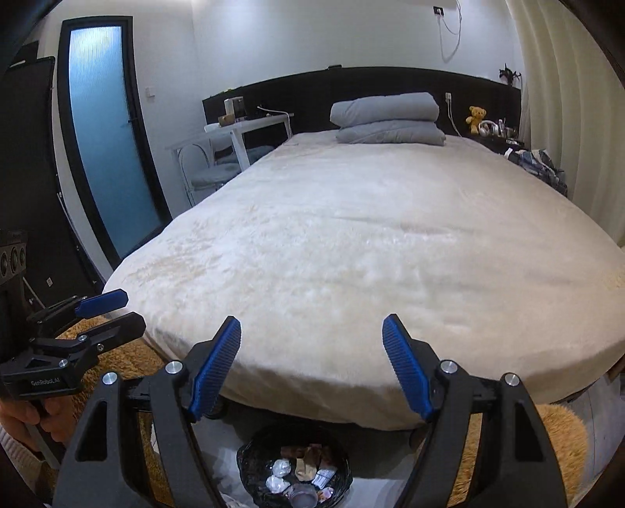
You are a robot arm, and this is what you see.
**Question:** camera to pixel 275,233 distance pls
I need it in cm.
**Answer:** 48.8 cm

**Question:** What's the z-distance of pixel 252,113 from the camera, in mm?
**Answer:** 1889 mm

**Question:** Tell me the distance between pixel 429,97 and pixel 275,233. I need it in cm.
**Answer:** 132.9 cm

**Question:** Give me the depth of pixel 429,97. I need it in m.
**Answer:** 1.060 m

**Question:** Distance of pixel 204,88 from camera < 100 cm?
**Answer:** nope

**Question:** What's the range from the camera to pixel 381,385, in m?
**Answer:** 0.240 m

